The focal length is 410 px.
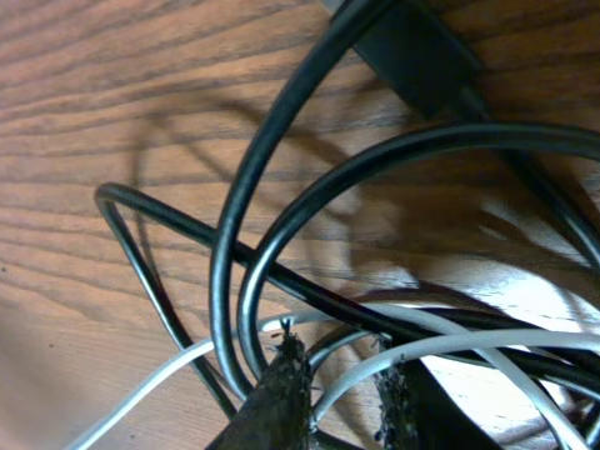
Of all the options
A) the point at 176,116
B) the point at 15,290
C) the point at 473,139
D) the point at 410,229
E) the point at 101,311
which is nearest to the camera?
the point at 473,139

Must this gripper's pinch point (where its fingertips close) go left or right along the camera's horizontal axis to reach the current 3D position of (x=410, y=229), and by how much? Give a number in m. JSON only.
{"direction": "right", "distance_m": 0.019}

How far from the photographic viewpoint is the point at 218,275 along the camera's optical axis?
0.313ft

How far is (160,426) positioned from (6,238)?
12.2 centimetres

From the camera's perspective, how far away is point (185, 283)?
5.98 inches

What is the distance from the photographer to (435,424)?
0.198 ft

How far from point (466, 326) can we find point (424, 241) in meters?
0.022

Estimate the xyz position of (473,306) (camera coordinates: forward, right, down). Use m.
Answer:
(0.098, 0.043, 0.020)

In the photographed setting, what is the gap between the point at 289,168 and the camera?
0.107 metres

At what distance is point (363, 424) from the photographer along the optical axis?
0.140 meters

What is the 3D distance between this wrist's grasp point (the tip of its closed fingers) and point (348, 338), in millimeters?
21

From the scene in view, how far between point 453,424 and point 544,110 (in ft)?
0.190

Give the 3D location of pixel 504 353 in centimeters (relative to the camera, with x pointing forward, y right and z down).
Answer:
(8.2, 4.3, 2.7)

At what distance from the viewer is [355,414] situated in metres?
0.139

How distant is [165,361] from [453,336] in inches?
5.44

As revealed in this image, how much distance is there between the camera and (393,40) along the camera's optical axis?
75 millimetres

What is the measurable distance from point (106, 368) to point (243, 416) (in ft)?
0.601

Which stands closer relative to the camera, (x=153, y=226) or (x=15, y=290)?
(x=153, y=226)

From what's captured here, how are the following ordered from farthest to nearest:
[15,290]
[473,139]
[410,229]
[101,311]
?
[15,290] → [101,311] → [410,229] → [473,139]

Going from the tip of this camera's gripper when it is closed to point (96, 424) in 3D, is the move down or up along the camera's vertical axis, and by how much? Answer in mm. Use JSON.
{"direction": "down", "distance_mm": 83}

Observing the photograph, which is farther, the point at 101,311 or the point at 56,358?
the point at 56,358

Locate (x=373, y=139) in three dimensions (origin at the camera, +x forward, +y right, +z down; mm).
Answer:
(92, 17, -20)

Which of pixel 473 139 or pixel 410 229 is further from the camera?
pixel 410 229

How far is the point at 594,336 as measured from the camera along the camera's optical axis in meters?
0.078

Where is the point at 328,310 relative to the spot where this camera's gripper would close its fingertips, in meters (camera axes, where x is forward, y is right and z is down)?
(0.004, -0.001, -0.014)

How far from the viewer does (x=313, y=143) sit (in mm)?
100
